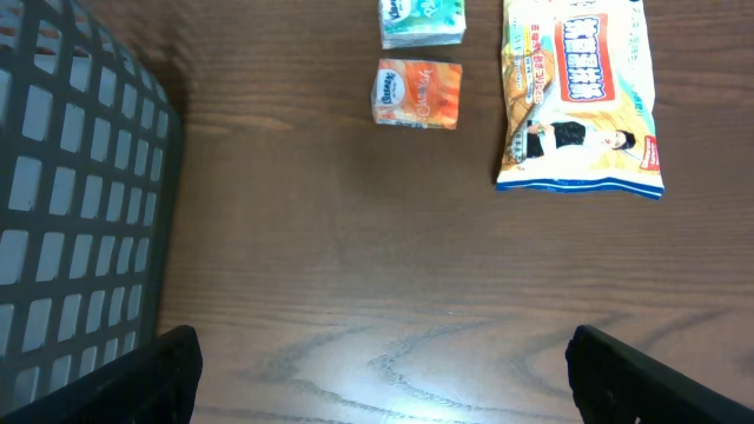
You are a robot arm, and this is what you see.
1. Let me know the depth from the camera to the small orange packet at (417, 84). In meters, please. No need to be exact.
0.33 m.
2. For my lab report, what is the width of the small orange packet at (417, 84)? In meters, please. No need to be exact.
0.07 m.
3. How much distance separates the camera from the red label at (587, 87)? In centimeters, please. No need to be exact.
31 cm.
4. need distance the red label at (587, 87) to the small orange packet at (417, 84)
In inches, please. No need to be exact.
5 in.
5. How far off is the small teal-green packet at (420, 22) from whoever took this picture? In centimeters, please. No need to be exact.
33 cm.
